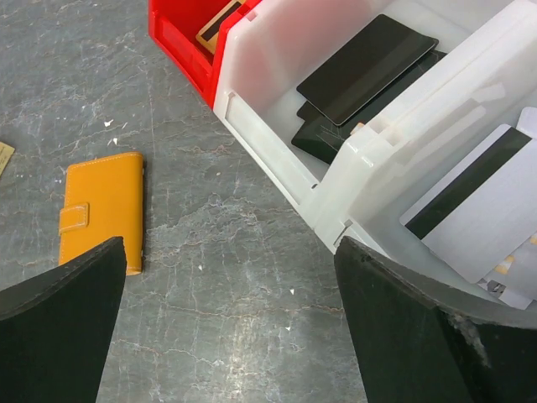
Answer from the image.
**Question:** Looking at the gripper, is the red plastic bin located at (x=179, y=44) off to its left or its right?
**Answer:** Left, as far as I can tell.

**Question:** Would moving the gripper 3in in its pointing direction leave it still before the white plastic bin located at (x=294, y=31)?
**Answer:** Yes

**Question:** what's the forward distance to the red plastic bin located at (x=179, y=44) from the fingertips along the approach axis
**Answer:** 20.5cm ahead.

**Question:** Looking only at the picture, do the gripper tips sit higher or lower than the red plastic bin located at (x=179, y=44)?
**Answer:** The gripper tips are lower in the picture.

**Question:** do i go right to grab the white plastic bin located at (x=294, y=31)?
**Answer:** Yes

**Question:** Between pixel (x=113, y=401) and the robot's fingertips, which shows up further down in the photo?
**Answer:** Pixel (x=113, y=401) is further down in the photo.

